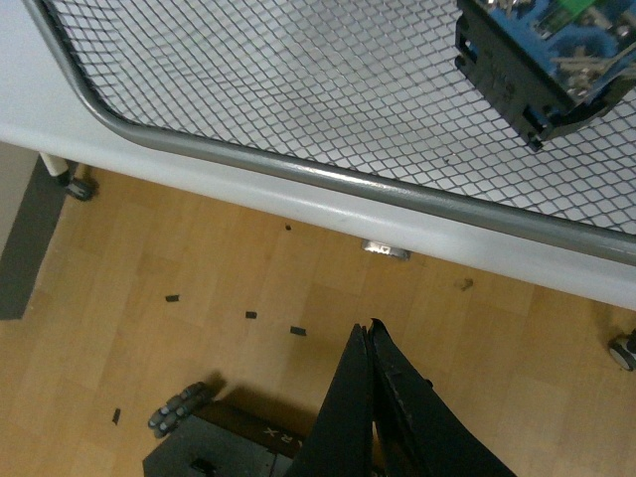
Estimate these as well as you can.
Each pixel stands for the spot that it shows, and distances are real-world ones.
Q: Based on this photo, what's the distance between pixel (94, 270) and pixel (7, 392)?
A: around 428 mm
Q: Quick check: how far is pixel (400, 418) from pixel (191, 234)?
A: around 1024 mm
Q: What depth would a depth sensor at the camera report for pixel (94, 270)?
A: around 1070 mm
Q: how far away is pixel (400, 418) from the camera in this shot
A: around 68 mm
